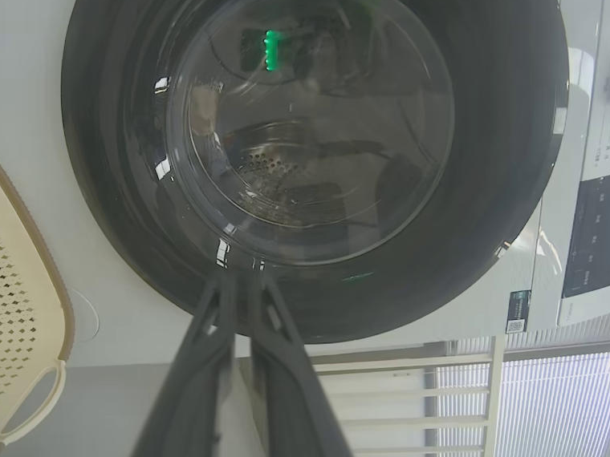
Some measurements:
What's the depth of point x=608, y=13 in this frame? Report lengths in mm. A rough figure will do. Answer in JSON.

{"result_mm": 376}

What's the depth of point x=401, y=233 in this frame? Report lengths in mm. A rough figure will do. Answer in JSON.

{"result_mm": 448}

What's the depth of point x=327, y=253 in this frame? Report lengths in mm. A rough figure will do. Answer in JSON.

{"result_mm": 463}

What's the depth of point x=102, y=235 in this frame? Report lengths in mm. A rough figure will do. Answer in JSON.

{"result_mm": 465}

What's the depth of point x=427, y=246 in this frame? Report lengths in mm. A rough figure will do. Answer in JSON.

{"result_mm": 444}

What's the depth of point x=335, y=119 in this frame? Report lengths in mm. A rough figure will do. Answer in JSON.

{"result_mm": 416}

